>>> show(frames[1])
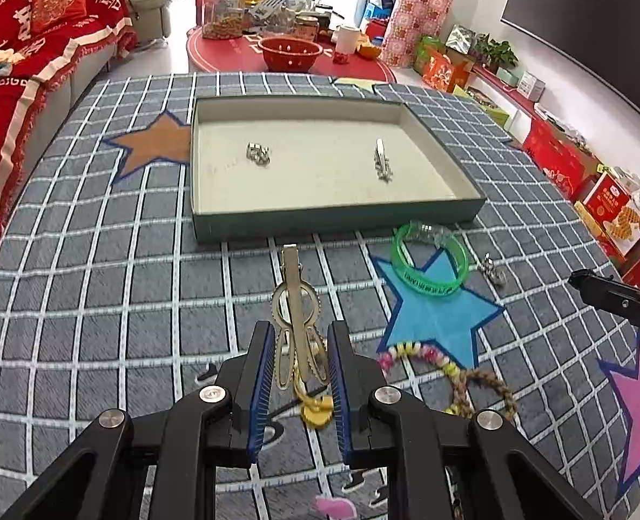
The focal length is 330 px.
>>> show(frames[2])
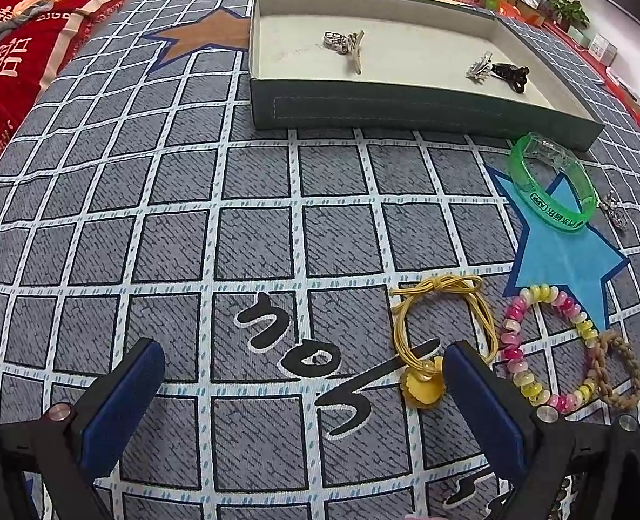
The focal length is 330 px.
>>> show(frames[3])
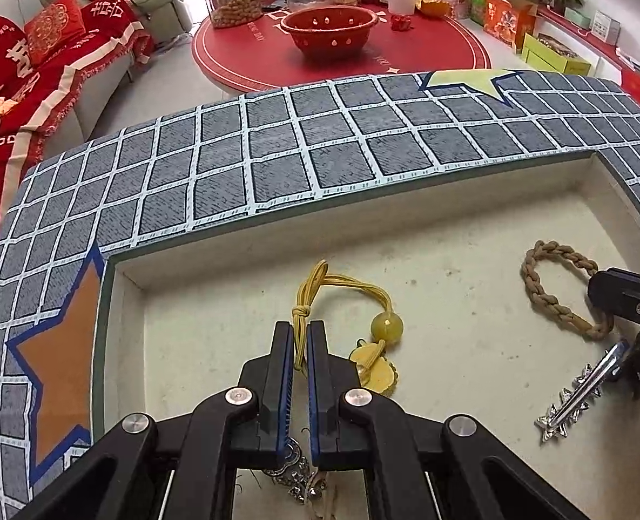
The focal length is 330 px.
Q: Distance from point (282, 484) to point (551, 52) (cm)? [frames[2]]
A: 62.0 centimetres
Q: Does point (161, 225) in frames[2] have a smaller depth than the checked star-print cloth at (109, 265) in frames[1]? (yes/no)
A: Yes
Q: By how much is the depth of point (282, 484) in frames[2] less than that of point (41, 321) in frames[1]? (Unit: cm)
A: 8.7 centimetres
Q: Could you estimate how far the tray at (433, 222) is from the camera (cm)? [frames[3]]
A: 16.3 centimetres
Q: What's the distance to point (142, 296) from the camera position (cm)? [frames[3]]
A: 15.5 centimetres
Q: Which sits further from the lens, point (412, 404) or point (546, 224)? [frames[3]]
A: Point (546, 224)
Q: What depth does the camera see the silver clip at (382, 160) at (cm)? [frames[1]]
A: 36.5 centimetres
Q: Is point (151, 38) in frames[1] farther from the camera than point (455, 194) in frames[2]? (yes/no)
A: Yes
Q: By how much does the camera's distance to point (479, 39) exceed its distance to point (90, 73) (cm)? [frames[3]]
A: 59.0 centimetres
